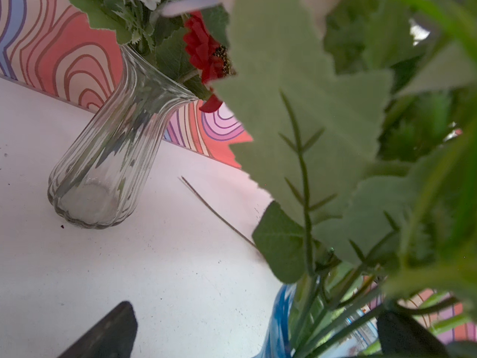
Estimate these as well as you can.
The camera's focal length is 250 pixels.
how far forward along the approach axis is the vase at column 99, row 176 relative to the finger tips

195 mm

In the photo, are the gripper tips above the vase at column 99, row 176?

no

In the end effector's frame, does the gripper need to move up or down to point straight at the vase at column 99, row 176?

down

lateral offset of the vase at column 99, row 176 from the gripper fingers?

180 mm left

